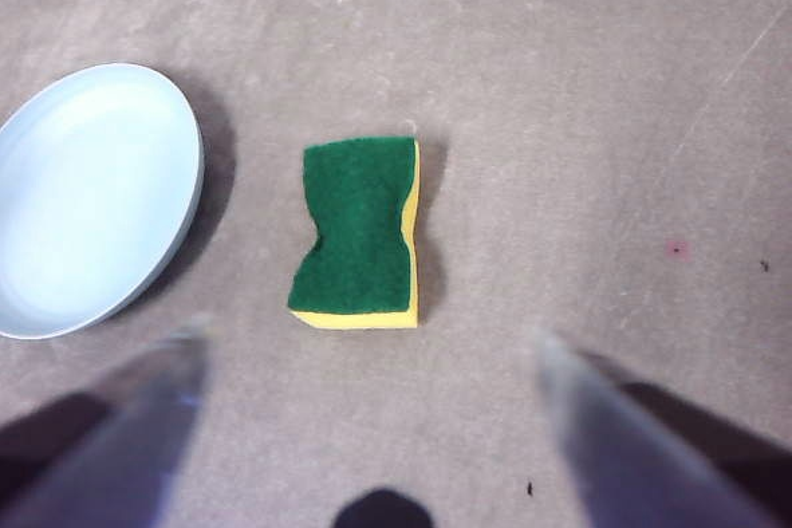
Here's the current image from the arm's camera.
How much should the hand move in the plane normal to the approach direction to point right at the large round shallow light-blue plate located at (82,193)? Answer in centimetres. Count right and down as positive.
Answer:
-20.6, 6.7
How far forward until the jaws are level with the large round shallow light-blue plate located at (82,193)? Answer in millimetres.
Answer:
293
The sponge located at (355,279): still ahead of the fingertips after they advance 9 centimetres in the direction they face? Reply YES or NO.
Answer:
YES
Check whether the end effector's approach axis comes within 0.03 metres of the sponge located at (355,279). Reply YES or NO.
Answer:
NO
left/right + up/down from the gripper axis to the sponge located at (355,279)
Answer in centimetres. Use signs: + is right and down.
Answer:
-0.9, 6.7
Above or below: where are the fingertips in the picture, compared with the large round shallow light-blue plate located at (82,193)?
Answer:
below
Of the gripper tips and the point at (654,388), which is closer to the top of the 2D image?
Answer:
the gripper tips
